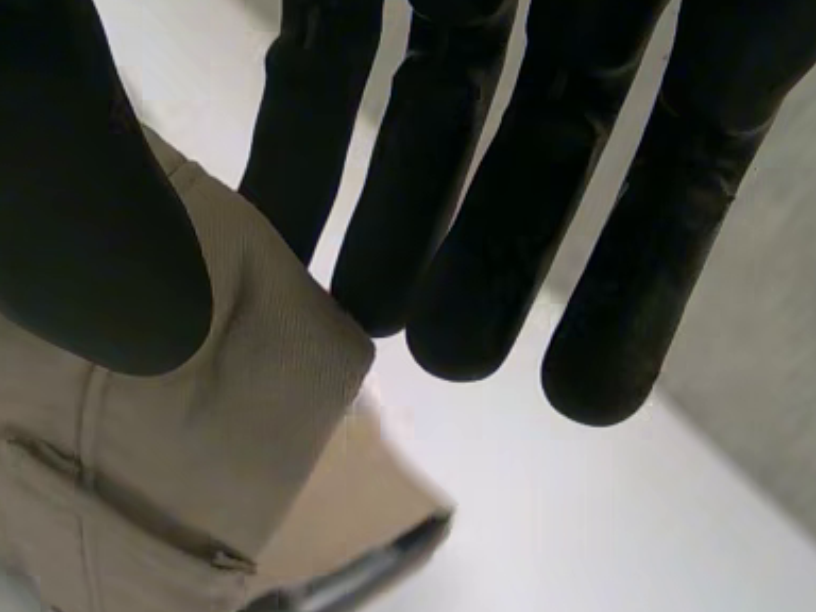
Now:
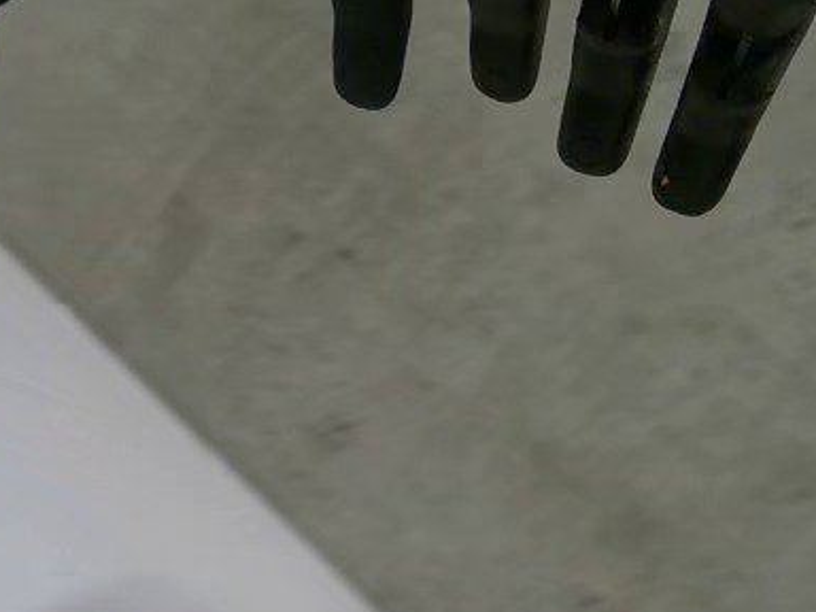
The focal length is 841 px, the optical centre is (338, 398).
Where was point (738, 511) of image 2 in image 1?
out of view
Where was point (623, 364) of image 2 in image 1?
out of view
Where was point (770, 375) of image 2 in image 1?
out of view
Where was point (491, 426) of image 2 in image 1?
[786, 270]
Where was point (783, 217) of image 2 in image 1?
out of view
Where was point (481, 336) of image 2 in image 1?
[780, 197]
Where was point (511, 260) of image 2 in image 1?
[811, 131]
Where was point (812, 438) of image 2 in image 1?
out of view
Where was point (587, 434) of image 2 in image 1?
out of view
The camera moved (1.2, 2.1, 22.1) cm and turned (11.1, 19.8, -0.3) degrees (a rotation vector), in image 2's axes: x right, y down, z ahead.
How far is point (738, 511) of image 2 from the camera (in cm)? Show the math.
Match in image 1: out of view, so can't triangulate
Depth by eye ~ 52.2 cm
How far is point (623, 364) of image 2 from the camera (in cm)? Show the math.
Match in image 1: out of view, so can't triangulate
Depth by eye ~ 53.3 cm
